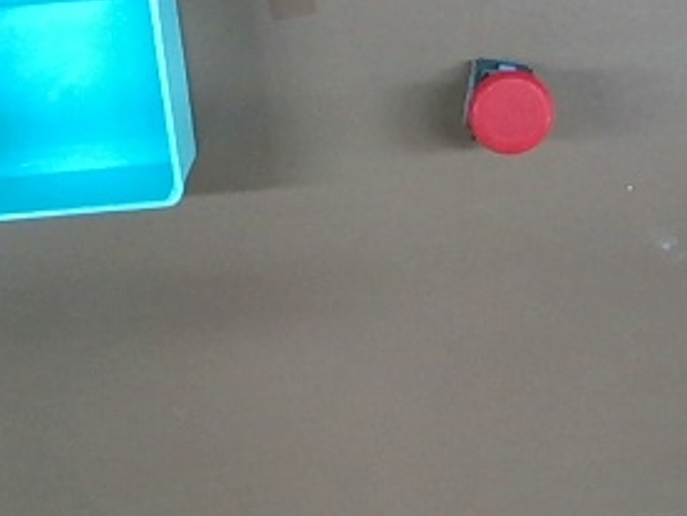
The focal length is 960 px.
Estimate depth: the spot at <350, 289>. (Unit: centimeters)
About 53.4 cm

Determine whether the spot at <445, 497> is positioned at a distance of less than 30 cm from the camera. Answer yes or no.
No

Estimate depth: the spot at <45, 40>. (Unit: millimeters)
About 504 mm

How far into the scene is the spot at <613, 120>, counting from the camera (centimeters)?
About 50.2 cm

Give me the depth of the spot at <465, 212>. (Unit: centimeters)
About 52.0 cm

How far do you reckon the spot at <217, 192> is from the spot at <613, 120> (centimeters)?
About 21.6 cm

